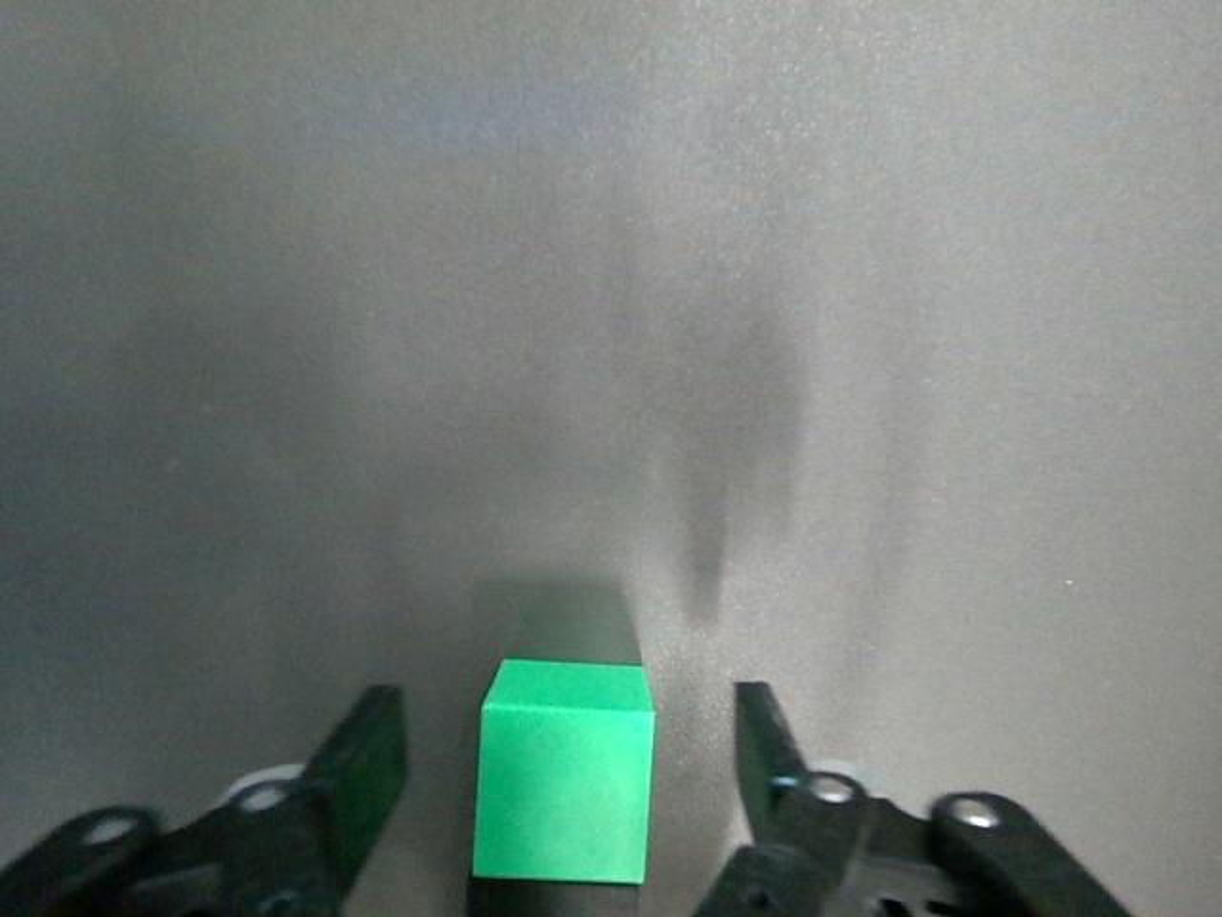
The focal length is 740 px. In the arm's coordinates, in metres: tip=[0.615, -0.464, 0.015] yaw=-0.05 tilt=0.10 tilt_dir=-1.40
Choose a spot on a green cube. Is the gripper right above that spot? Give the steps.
Green cube: at (566, 726)
Going straight down, the gripper lands at: (570, 746)
Offset right in the picture ≈ 0.001 m
Offset up in the picture ≈ 0.022 m
Picture right, in the arm's axes = (cos(yaw), sin(yaw)) = (cos(-0.05), sin(-0.05)) = (0.999, -0.050)
Picture up, in the arm's axes = (-sin(yaw), cos(yaw)) = (0.050, 0.999)
Move = offset right · picture right + offset up · picture up = 0.001 · (0.999, -0.050) + 0.022 · (0.050, 0.999) = (0.002, 0.022) m
New position = tip + move = (0.615, -0.464) + (0.002, 0.022) = (0.617, -0.442) m
Distance to move = √(0.002² + 0.022²) = 0.022 m
Lined up (within 0.02 m)? 0.022 ≥ 0.02, so no
